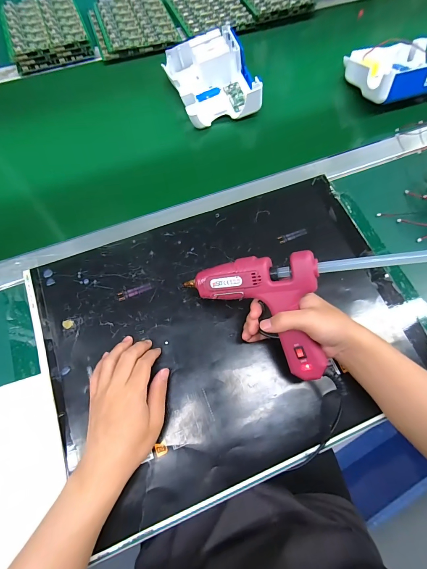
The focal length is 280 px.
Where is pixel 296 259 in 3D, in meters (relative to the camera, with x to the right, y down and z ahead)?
(0.089, -0.027, 0.303)

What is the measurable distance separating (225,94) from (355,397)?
553 mm

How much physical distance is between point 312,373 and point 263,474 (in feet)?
0.433

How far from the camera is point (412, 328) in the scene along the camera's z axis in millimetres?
394

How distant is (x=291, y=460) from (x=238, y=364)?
126 millimetres

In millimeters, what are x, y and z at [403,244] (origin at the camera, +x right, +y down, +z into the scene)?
(298, -62, 443)

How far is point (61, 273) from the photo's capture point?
41.1cm

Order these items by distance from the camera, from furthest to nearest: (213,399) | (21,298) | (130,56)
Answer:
(130,56), (21,298), (213,399)

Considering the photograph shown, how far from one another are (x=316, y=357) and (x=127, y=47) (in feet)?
2.240

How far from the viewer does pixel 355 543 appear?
36.2cm

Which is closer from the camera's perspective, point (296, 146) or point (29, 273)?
point (29, 273)

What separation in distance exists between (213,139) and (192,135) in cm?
4.2

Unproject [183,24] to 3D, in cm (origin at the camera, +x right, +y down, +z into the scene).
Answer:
(-6.4, -55.9, 60.7)

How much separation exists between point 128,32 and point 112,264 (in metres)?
0.525

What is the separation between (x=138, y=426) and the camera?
29.7 cm

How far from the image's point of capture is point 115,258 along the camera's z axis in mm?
423

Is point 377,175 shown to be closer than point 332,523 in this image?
No

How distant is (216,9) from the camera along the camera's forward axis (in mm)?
626

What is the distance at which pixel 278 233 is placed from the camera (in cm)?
44.7

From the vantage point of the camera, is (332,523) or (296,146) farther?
(296,146)

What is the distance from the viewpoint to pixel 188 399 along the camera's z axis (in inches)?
13.99

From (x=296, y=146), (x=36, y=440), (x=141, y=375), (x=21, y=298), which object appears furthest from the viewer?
(x=296, y=146)

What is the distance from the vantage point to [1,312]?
1.272 ft
